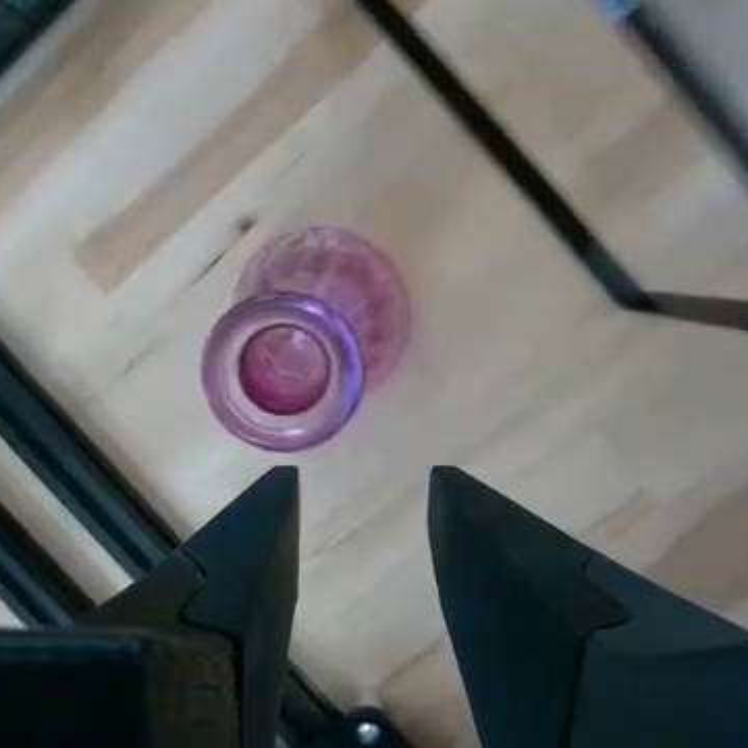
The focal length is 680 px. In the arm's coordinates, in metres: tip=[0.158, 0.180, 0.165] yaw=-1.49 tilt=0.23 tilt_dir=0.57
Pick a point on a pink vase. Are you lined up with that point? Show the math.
Pink vase: pixel (310, 339)
Spot straight below the gripper: (384, 366)
Error right in the image ≈ -0.014 m
Error up in the image ≈ 0.023 m
Image right, in the arm's axes = (cos(yaw), sin(yaw)) = (cos(-1.49), sin(-1.49)) = (0.081, -0.997)
Image up, in the arm's axes = (-sin(yaw), cos(yaw)) = (0.997, 0.081)
Move = error right × image right + error up × image up = -0.014 × (0.081, -0.997) + 0.023 × (0.997, 0.081) = (0.022, 0.016) m
Goal = tip + move = (0.158, 0.180) + (0.022, 0.016) = (0.180, 0.196) m
Length of the move = √(0.022² + 0.016²) = 0.027 m
Lined up (within 0.02 m)? 0.027 ≥ 0.02, so no
